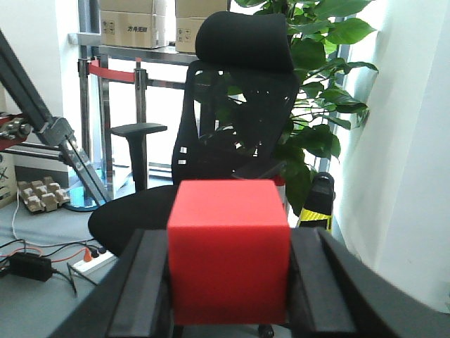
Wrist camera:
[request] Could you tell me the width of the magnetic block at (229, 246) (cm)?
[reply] 3.1 centimeters, roughly.
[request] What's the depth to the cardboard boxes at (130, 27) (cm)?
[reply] The depth is 168.4 centimeters.
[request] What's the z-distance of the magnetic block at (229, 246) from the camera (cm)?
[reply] Approximately 8.5 centimeters.
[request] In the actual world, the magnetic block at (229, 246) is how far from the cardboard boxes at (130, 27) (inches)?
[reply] I get 70.3 inches.
